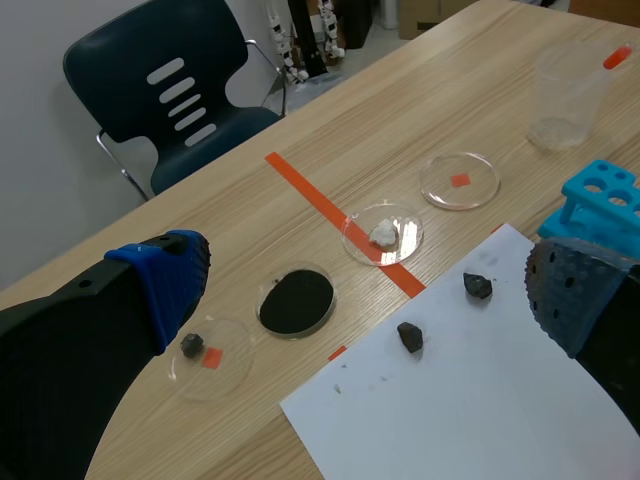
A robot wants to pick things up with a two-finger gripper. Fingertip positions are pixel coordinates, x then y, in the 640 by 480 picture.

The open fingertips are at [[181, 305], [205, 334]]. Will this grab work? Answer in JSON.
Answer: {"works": false, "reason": "finger_hits_object"}

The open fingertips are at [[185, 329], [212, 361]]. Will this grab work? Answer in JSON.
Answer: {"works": true}

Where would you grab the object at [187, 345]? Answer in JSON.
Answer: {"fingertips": [[187, 331], [205, 365]]}

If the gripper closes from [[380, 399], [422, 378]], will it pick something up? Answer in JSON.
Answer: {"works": false, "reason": "misses"}

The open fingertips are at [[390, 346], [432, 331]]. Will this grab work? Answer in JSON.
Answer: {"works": true}

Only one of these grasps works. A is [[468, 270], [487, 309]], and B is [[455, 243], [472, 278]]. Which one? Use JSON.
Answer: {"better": "A", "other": "finger_hits_object"}

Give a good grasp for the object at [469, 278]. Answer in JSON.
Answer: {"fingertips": [[471, 308], [480, 273]]}

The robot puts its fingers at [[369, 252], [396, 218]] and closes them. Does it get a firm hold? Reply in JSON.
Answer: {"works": true}

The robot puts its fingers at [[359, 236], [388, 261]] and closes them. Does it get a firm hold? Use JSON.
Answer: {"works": false, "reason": "slips"}

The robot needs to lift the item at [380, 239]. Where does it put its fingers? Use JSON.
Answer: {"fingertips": [[369, 228], [404, 245]]}

